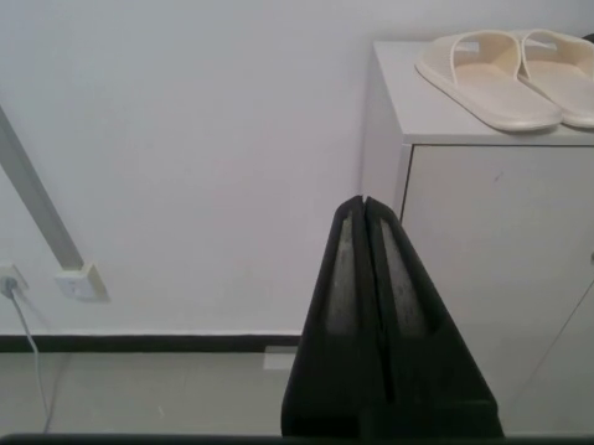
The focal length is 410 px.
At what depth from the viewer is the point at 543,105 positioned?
0.29 meters

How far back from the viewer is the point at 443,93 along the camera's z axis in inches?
13.32

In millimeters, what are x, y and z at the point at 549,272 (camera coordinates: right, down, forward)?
(249, 49, 376)

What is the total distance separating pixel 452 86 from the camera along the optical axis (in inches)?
12.85

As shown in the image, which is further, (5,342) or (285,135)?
(5,342)

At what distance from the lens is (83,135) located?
56.9 cm

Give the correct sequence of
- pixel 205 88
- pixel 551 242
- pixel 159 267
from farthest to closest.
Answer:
pixel 159 267 > pixel 205 88 > pixel 551 242

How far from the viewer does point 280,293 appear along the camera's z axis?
2.494 ft

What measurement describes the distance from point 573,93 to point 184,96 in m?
0.43

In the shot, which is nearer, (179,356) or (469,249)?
(469,249)

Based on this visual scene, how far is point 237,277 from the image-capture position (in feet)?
2.41

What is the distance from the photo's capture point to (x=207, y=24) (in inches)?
18.86

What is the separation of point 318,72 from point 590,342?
0.47 metres

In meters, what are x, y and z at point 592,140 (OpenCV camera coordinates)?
(0.223, -0.062, 0.286)

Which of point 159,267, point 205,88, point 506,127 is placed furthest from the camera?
point 159,267

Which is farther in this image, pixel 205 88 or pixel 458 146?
pixel 205 88

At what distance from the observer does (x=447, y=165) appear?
299mm

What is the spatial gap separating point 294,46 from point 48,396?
2.644 feet

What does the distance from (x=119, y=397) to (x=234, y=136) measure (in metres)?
0.59

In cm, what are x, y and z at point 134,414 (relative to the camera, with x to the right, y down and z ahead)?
(-31.0, 36.9, 79.2)

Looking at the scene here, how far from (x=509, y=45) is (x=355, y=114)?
220 millimetres

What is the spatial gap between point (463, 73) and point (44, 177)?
0.58 meters

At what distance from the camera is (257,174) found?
23.51 inches
